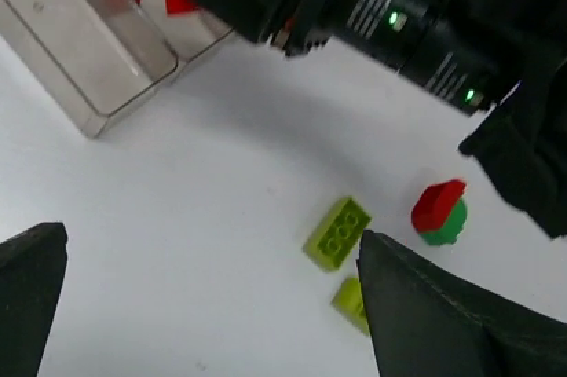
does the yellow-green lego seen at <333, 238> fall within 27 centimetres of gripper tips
no
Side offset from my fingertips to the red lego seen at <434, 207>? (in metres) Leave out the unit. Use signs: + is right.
0.200
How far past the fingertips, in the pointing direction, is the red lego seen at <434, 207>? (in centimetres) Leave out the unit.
22.9
